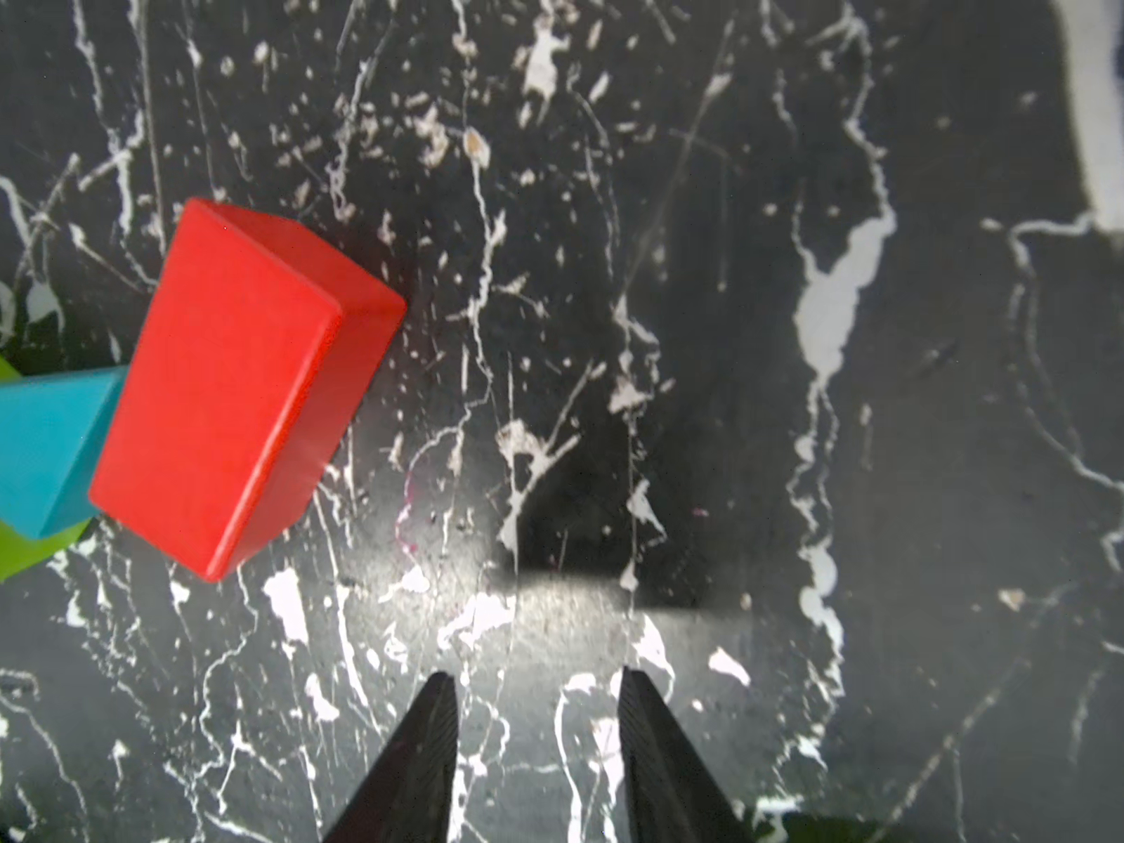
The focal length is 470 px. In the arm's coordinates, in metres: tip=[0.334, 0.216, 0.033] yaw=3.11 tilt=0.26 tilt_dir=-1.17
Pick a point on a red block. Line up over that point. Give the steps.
Red block: at (272, 326)
Going straight down, the gripper lands at: (574, 630)
Error right in the image ~ -0.049 m
Error up in the image ~ 0.068 m
Image right, in the arm's axes = (cos(yaw), sin(yaw)) = (cos(3.11), sin(3.11)) = (-1.000, 0.032)
Image up, in the arm's axes = (-sin(yaw), cos(yaw)) = (-0.032, -1.000)
Move = error right * image right + error up * image up = -0.049 * (-1.000, 0.032) + 0.068 * (-0.032, -1.000) = (0.047, -0.070) m
Goal = tip + move = (0.334, 0.216) + (0.047, -0.070) = (0.381, 0.146) m
Length of the move = sqrt(0.047**2 + (-0.070)**2) = 0.084 m
Lined up already (within 0.02 m)? 0.084 >= 0.02, so no
